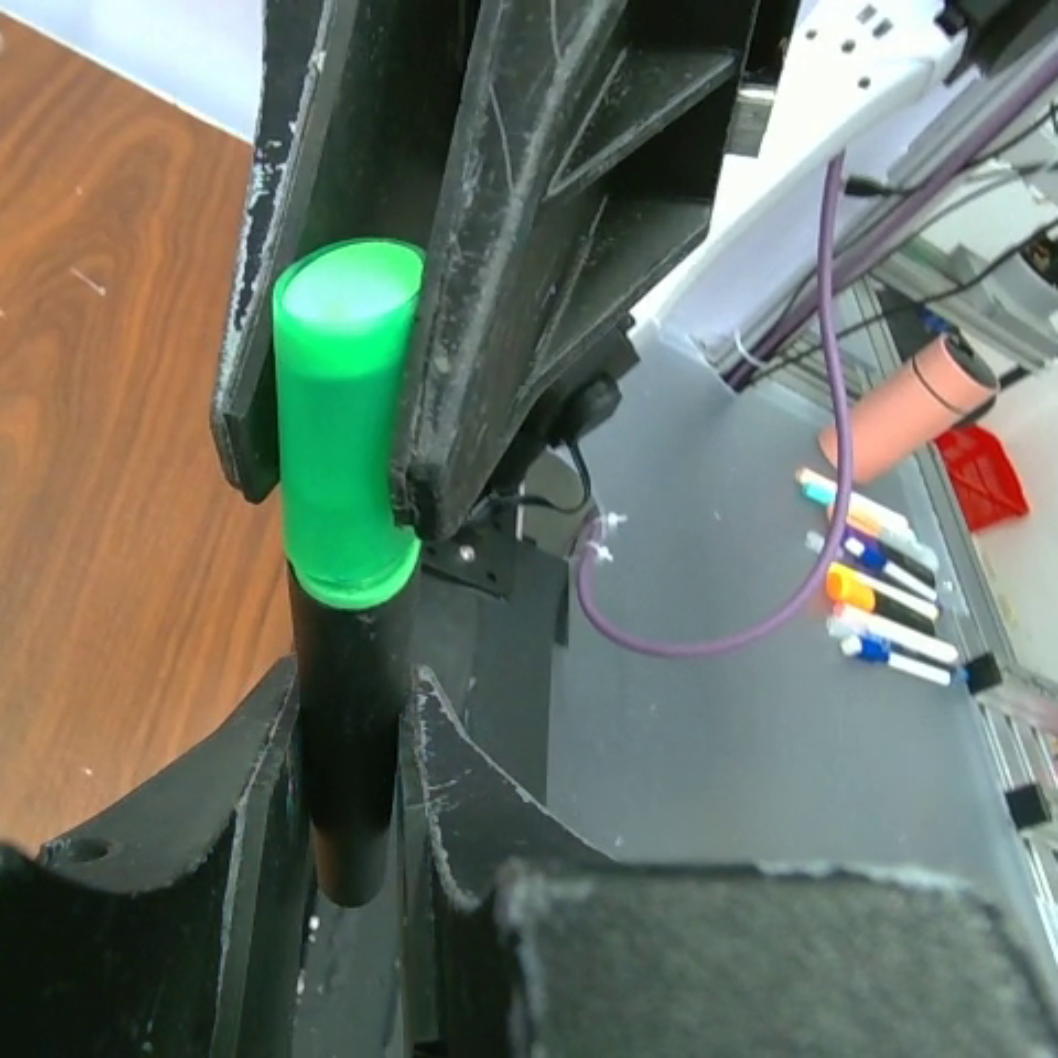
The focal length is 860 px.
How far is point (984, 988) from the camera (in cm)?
3.1
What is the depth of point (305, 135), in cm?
9.0
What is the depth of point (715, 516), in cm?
65.6
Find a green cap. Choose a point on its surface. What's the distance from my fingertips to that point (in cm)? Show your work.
Where the fingertips would meet: at (354, 678), depth ≈ 14.8 cm
Green cap: at (347, 303), depth ≈ 8.4 cm
Ahead = object depth − fingertip depth = 8.4 − 14.8 = -6.4 cm
Right of the fingertips ≈ 0.3 cm
Down from the fingertips ≈ -4.7 cm
Straight-line distance = √(ahead² + right² + down²) = √((-6.4)² + 0.3² + (-4.7)²) = 7.9 cm
